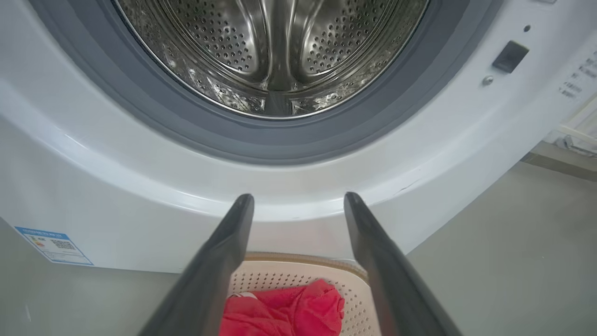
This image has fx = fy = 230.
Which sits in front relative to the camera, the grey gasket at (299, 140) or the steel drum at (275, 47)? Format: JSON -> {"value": "grey gasket"}
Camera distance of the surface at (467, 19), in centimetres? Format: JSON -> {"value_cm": 15.8}
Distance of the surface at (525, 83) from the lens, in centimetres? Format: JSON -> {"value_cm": 18.6}
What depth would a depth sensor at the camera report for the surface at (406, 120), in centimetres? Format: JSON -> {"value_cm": 21.7}
